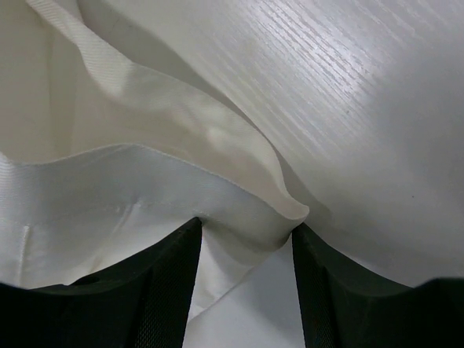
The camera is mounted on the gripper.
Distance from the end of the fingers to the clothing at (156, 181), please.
Approx. 1.8 in.
